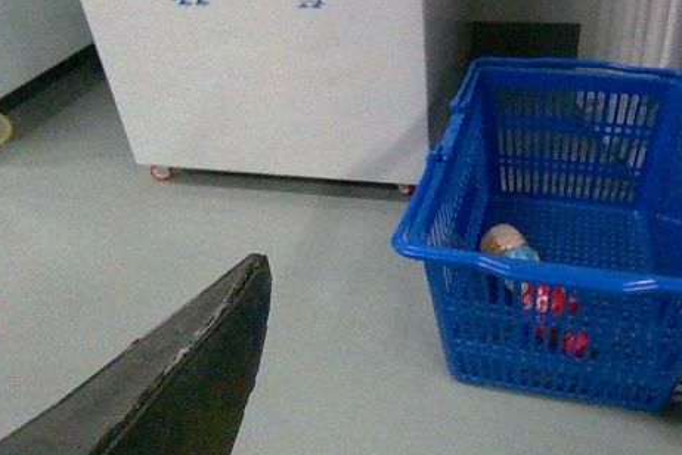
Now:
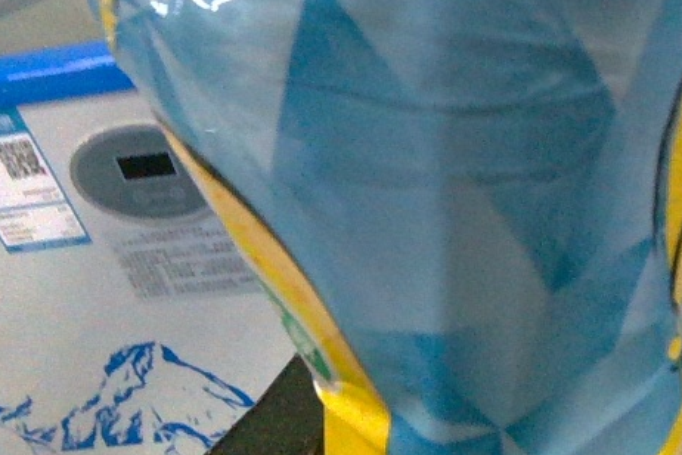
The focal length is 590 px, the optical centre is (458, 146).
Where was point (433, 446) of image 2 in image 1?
out of view
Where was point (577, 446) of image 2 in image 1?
out of view
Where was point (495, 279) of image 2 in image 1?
out of view
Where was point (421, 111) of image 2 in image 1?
out of view
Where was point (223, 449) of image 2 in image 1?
on the gripper
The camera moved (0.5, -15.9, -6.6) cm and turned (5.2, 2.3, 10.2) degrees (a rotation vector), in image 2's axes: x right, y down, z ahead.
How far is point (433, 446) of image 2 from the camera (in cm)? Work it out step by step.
Match in image 1: out of view, so can't triangulate
Estimated depth ≈ 6.3 cm
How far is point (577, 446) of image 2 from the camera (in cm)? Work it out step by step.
Match in image 1: out of view, so can't triangulate
Estimated depth ≈ 6.6 cm
